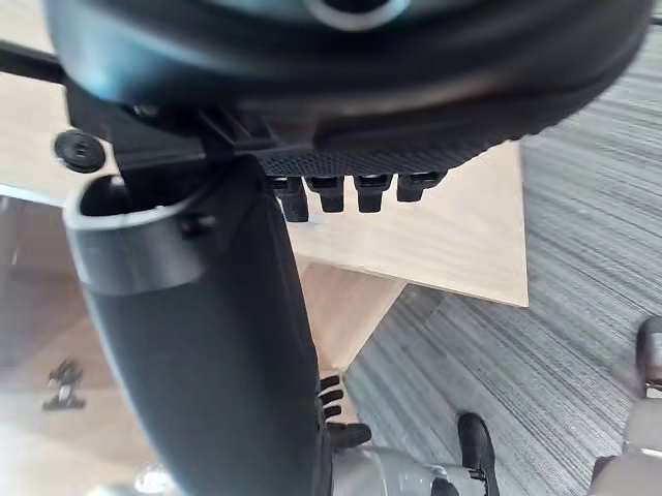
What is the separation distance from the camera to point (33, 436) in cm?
47.0

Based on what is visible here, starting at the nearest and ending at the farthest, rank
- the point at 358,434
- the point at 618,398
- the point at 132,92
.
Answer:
1. the point at 132,92
2. the point at 358,434
3. the point at 618,398

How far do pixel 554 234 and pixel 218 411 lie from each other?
792 millimetres

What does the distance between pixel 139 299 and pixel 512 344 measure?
0.786 m

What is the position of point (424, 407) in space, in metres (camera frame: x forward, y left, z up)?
(0.800, -0.225, -0.402)

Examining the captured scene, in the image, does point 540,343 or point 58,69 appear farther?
point 540,343

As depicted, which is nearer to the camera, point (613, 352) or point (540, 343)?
point (613, 352)

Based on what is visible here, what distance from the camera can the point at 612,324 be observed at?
0.579 m

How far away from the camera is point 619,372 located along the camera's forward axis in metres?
0.557

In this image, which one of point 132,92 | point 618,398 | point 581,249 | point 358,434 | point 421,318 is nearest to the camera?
point 132,92

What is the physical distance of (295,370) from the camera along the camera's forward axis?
2.98 inches

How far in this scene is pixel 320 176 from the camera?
0.264ft

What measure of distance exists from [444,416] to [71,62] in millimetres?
888

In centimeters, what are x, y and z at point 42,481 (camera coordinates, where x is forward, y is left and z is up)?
(44.4, 43.6, -34.2)

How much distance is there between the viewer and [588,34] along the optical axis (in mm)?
43

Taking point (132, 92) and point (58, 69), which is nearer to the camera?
point (132, 92)

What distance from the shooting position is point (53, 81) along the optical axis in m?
0.077

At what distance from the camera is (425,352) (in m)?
0.826

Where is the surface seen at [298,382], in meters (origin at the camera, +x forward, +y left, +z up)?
(0.076, 0.009, -0.032)

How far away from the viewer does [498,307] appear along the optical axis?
72.4 centimetres

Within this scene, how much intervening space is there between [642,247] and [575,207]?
0.138 metres

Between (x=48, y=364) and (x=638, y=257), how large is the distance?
1.093 metres

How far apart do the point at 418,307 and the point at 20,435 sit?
0.830 metres
